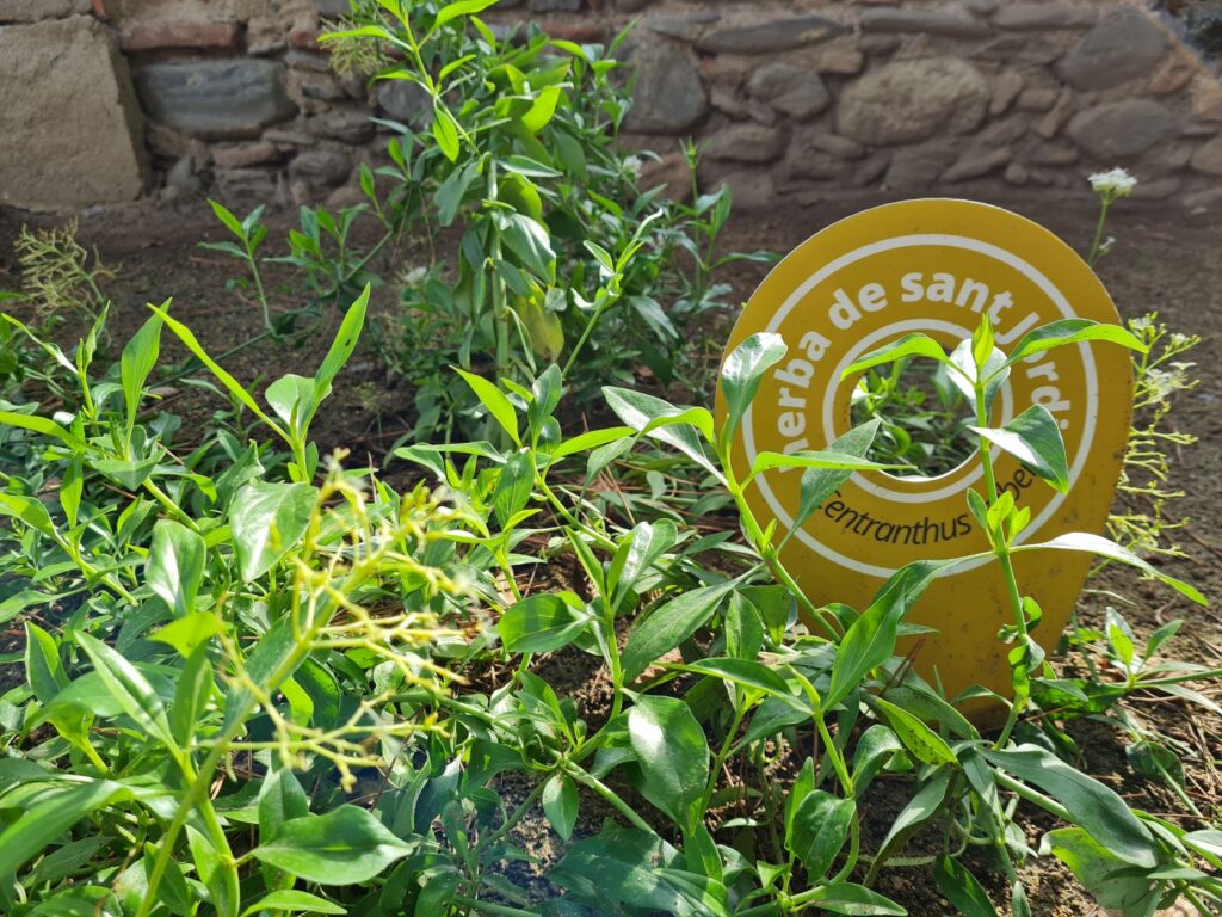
* **the yellow circular sign span across:** 7.1 in
* **which nearer the plant stem at (1001, 559) vs the green plant at (1154, 439):** The plant stem
* **real distance the yellow circular sign at (931, 511) to the green plant at (1154, 439):** 11.2 in
* **range to the yellow circular sign:** 28.0 in
